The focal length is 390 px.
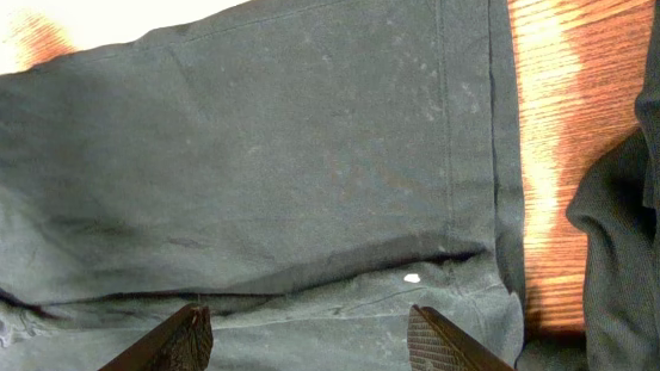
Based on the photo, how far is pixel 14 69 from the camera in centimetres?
26.3

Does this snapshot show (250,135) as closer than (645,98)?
No

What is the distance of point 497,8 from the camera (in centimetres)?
18.0

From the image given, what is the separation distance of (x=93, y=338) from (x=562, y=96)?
0.38 metres

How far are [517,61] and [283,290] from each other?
0.19m

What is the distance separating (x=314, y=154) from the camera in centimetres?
22.3

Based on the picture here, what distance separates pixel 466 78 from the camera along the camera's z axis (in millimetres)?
192

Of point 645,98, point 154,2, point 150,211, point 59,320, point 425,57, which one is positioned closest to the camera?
point 645,98

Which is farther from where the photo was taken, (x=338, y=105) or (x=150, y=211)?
(x=150, y=211)

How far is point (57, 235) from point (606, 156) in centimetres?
36.7

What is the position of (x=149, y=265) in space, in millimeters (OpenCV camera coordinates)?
(-134, 60, 282)

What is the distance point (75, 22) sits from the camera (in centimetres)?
23.9

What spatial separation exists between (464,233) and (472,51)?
93 millimetres

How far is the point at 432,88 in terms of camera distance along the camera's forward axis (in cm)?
19.7

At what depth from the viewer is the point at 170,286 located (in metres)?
0.28

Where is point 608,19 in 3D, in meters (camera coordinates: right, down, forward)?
(0.119, -0.071, 0.171)

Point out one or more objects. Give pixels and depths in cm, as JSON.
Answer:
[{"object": "cloth", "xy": [266, 147], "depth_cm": 22.9}]

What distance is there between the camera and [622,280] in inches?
7.08
